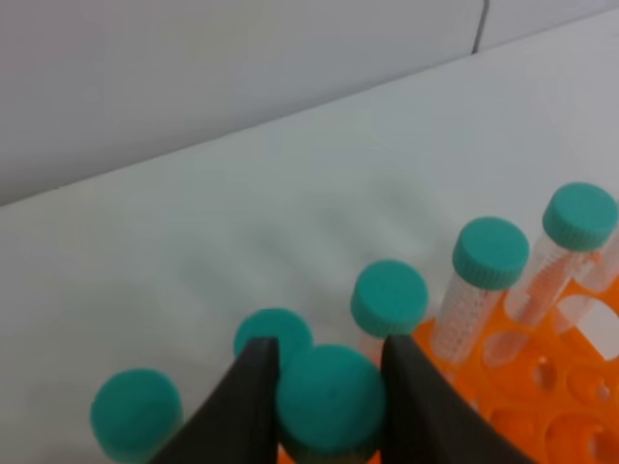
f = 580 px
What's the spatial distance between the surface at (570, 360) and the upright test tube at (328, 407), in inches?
6 in
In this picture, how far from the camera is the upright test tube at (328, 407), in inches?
4 in
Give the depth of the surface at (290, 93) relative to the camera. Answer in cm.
37 cm
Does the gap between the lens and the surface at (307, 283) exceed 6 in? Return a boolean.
True
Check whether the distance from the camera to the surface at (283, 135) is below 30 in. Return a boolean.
True
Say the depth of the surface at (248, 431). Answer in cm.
9 cm
